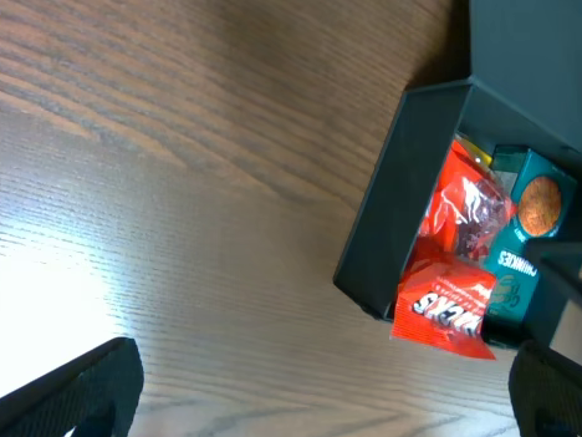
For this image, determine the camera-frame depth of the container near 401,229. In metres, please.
Around 0.298 metres
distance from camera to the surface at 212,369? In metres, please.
Around 0.341 metres
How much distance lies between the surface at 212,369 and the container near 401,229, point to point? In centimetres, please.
Around 19.3 centimetres
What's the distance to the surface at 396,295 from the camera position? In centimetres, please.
Around 28.3 centimetres
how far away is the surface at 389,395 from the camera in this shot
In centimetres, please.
Around 40.7 centimetres
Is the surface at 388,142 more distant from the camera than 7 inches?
Yep
